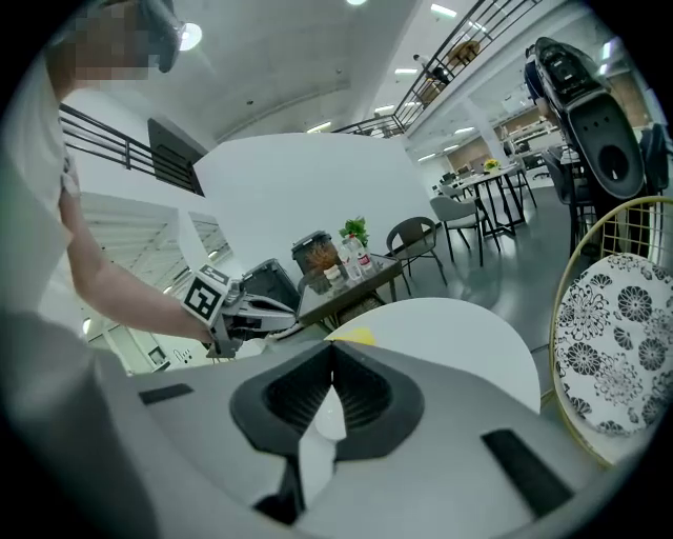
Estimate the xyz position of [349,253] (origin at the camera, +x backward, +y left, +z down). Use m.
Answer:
(-0.880, -0.075, -0.072)

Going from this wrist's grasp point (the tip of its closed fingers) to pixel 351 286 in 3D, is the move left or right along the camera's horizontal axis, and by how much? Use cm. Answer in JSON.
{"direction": "right", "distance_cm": 8.7}

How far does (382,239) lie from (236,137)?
244.01 inches

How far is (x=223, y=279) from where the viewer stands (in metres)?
0.240

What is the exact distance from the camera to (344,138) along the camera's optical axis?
255.0 cm

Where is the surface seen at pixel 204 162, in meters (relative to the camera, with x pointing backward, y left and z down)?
(-2.294, 2.626, -2.064)

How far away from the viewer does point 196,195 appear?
6.948 ft

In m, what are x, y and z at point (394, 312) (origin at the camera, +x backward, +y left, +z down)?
(-0.430, -0.167, 0.131)

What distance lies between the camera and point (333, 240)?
2.756m

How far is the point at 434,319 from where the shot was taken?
0.322m

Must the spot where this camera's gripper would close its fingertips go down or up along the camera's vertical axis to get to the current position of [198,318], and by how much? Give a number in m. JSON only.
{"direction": "down", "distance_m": 0.032}

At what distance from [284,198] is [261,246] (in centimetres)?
93.7

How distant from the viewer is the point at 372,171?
8.805 ft

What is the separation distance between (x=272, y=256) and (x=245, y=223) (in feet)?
2.553

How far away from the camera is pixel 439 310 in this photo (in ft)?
1.109

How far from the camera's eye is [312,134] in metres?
2.478

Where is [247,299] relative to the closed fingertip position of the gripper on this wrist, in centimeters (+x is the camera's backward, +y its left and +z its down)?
(-17.5, 16.4, 1.2)

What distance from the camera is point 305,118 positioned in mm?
4679

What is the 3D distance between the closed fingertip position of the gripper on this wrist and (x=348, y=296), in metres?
0.693

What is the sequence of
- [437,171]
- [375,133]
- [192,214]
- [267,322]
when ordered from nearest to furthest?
[267,322], [192,214], [375,133], [437,171]

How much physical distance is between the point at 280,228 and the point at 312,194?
829mm

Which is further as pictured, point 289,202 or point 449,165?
point 449,165

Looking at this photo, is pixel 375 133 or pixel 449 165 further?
pixel 449 165

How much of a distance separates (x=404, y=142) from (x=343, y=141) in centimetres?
302.8

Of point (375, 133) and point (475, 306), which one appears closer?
point (475, 306)

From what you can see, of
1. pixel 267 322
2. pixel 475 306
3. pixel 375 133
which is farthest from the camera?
pixel 375 133

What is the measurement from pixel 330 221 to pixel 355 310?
1.865 metres
